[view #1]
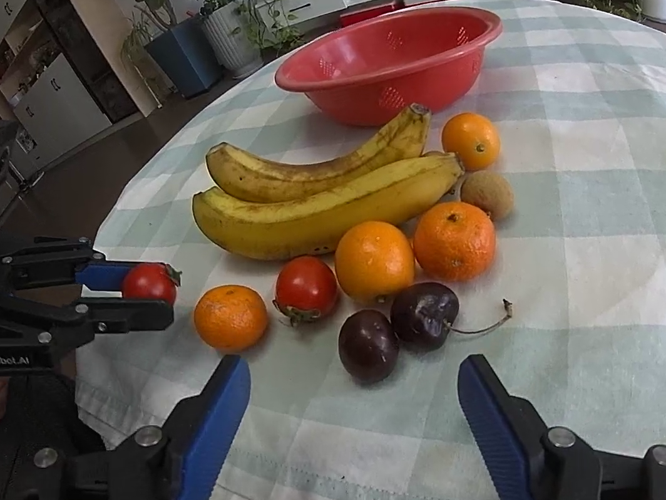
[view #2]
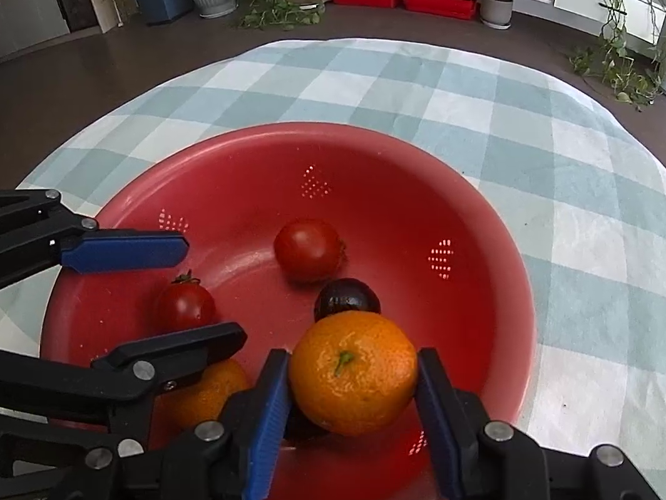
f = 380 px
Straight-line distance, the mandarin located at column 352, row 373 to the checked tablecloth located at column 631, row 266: 20.0 centimetres.
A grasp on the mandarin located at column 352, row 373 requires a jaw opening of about 3.7 centimetres.
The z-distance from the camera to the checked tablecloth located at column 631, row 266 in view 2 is 19.4 centimetres.
